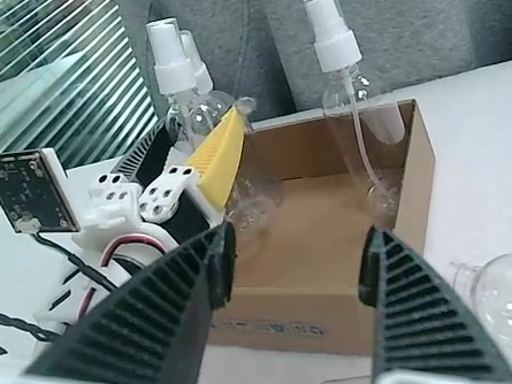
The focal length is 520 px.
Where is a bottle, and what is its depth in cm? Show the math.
Pixel: (363, 121)
Edge pixels: (325, 116), (384, 91)
Apparent size = sqrt((384 - 325)^2 + (116 - 91)^2) = 64 px
Actual size: about 4.0 cm
Distance from the camera = focal length * actual size / apparent size = 520 * 4.0 / 64 = 32.5 cm
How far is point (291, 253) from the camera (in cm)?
36.4
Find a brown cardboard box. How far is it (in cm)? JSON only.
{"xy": [293, 298], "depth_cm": 25.6}
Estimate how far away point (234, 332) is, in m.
0.297
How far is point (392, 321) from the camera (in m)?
0.099
